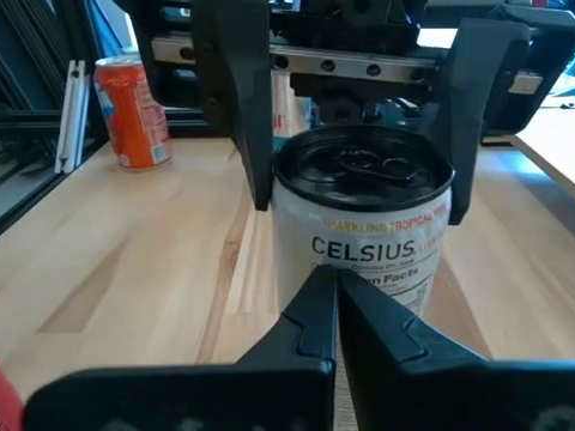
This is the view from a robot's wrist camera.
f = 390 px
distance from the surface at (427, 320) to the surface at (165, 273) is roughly 203 millimeters
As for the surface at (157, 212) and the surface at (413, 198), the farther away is the surface at (157, 212).
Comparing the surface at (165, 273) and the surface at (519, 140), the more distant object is the surface at (519, 140).
